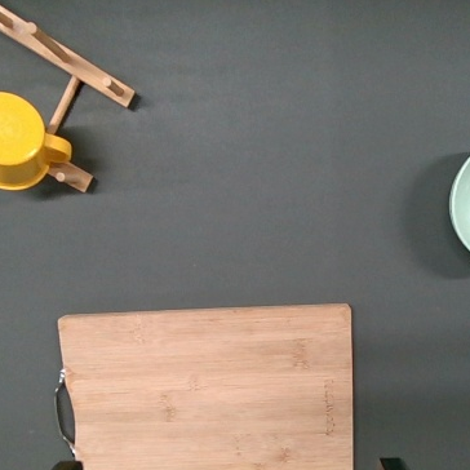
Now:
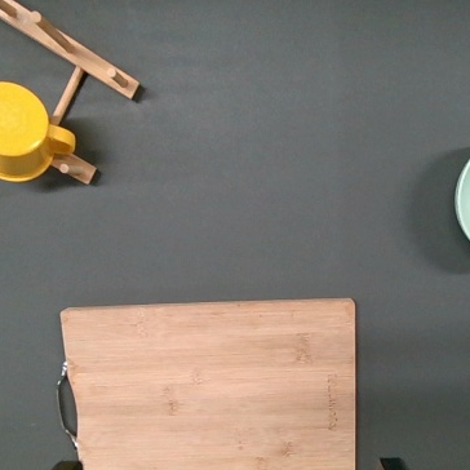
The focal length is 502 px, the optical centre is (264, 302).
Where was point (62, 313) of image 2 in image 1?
[60, 320]
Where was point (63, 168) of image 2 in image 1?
[60, 176]
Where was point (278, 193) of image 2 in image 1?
[273, 199]
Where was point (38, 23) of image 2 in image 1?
[33, 34]
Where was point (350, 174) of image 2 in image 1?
[345, 181]
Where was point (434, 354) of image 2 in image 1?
[431, 359]
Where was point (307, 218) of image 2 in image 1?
[303, 224]
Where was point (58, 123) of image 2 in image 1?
[55, 132]
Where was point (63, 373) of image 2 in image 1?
[61, 381]
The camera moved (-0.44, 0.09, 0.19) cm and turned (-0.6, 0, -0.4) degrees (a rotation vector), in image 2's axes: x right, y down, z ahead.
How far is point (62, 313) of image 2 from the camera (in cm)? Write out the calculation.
Match in image 1: (60, 320)
Lens distortion: small
With the camera's turn undone = (60, 320) rotated by (0.6, 0, 0.4) degrees = (60, 313)
Shift in x = 60 - 62 = -2 px, too small to triangulate
Depth by eye ≈ 56.8 cm
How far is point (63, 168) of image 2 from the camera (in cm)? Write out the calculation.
Match in image 1: (60, 176)
Lens distortion: small
With the camera's turn undone = (60, 176) rotated by (0.6, 0, 0.4) degrees = (60, 169)
Shift in x = 60 - 63 = -3 px, too small to triangulate
Depth by eye ≈ 50.5 cm
